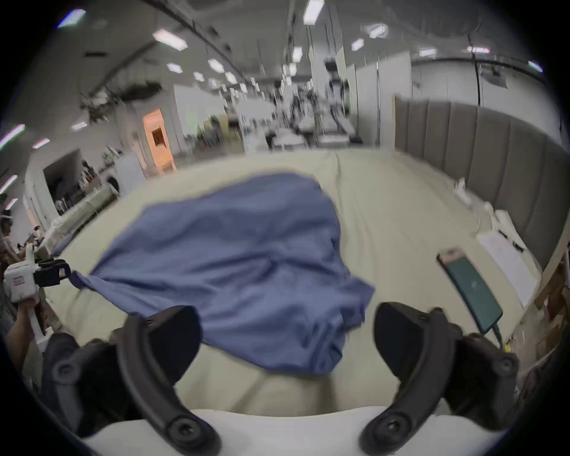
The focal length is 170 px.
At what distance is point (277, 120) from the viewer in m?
3.365

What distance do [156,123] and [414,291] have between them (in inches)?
344.44

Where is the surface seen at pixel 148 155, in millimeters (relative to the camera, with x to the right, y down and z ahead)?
(-6091, -3255, 5494)

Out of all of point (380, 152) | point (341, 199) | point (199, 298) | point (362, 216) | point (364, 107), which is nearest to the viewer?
point (199, 298)

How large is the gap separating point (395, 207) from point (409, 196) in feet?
0.323

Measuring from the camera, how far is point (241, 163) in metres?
0.841

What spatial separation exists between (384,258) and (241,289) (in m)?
0.222

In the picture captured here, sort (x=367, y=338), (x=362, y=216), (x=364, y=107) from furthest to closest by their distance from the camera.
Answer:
(x=364, y=107), (x=362, y=216), (x=367, y=338)

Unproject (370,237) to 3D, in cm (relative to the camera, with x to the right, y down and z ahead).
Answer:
(15.3, 1.6, 27.9)

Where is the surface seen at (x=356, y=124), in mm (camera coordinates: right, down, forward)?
(1804, -2603, 3478)

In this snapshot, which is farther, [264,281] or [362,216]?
[362,216]

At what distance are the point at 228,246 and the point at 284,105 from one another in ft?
12.950

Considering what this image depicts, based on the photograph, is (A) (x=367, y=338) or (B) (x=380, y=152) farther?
(B) (x=380, y=152)

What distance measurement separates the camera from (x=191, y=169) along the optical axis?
37.23 inches

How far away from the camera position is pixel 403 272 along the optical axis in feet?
0.684

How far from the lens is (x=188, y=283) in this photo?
225 mm

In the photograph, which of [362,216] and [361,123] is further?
[361,123]

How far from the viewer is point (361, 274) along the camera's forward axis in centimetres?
22.0

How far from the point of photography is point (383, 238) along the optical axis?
27.1 cm

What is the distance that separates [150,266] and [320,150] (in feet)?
3.238

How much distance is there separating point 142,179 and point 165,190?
101.13 inches

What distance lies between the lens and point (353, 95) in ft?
10.183

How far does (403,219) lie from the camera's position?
0.307 metres
